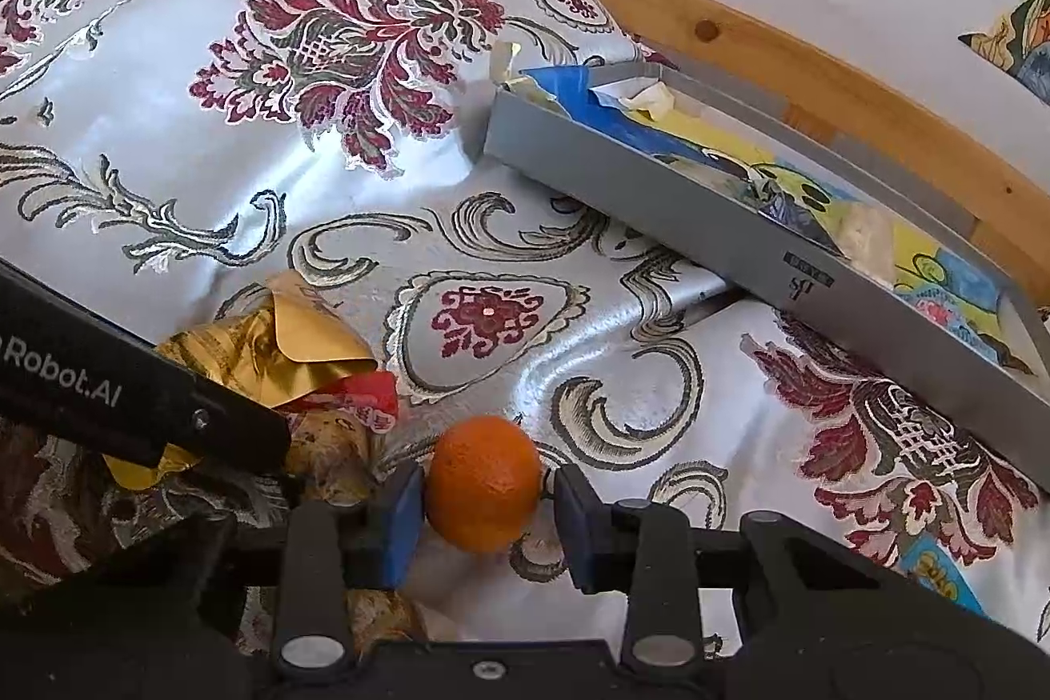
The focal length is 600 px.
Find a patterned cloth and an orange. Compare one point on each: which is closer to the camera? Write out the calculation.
Patterned cloth: at (169, 103), depth ≈ 23.0 cm
Orange: at (484, 471), depth ≈ 13.4 cm
Compare the depths: 13.4 < 23.0
Closer: orange
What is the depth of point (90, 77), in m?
0.199
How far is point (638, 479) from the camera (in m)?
0.180
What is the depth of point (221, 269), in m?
0.217
